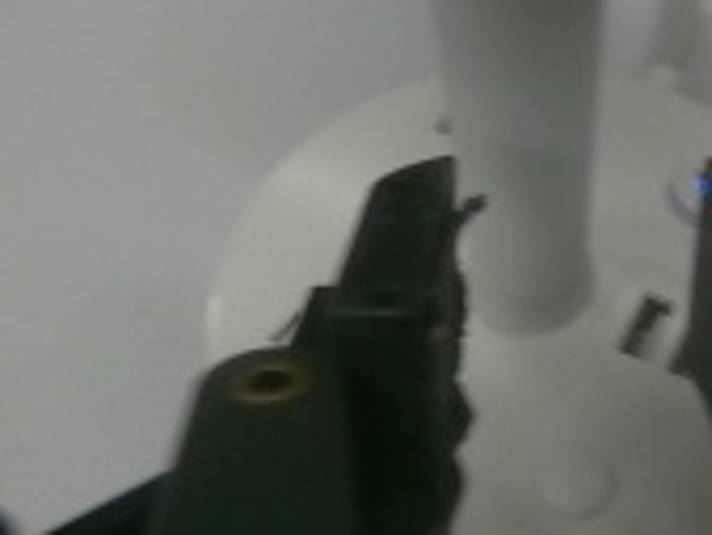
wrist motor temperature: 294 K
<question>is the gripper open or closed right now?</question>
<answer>it looks open</answer>
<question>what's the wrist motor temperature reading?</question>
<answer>294 K</answer>
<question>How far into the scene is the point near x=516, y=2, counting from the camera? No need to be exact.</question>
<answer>4 inches</answer>
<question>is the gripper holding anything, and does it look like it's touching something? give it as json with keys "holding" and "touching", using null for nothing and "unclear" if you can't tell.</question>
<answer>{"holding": null, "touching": "unclear"}</answer>
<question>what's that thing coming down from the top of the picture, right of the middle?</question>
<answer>it's a thick, smooth, pale grey or white column standing on a round white base.</answer>
